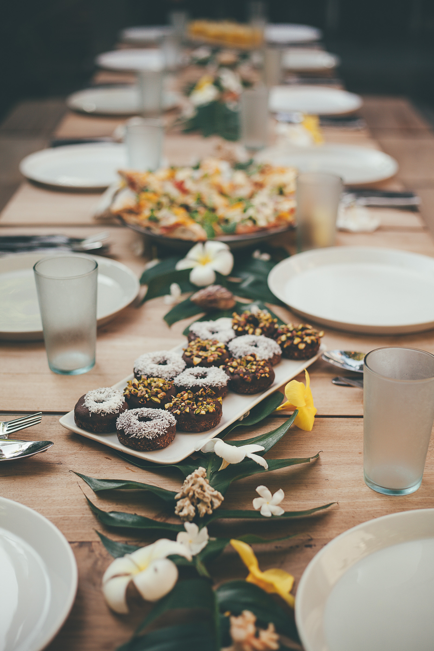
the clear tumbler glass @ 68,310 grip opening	6 cm
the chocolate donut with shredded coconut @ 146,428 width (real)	5 cm
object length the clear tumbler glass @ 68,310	12 cm
